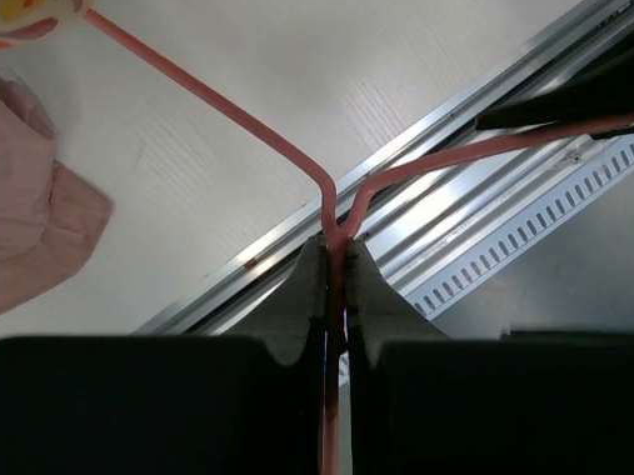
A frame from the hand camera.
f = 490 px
Would the gripper have to move left or right to meet the pink garment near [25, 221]? left
How much more must the gripper move forward for its fingers to be level with the pink garment? Measure in centimeters. 11.8
